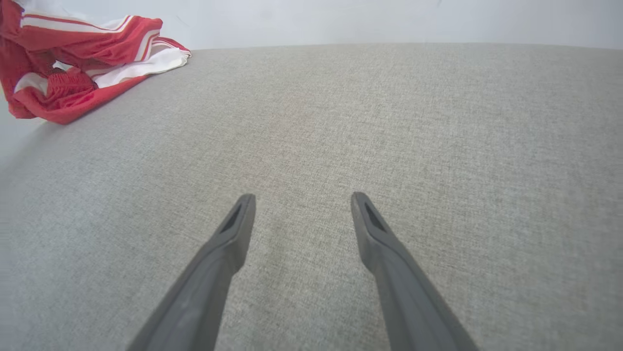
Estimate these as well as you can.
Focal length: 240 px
distance from camera to pixel (300, 336), in m? about 0.104 m
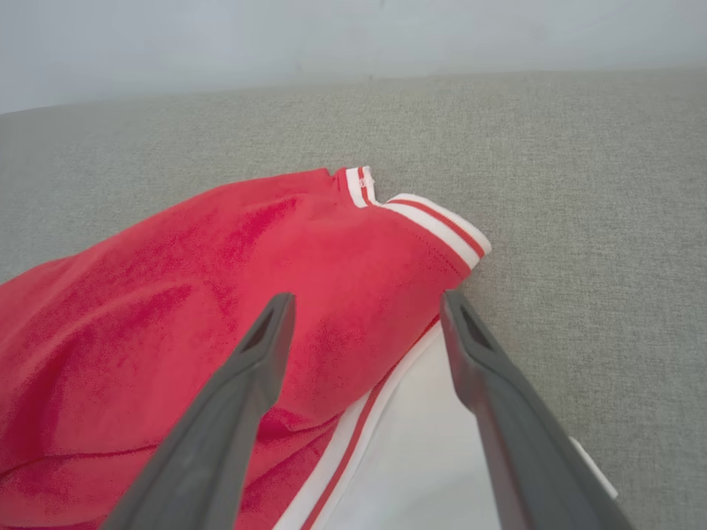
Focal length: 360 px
distance from camera to pixel (188, 509), in m? about 0.054 m
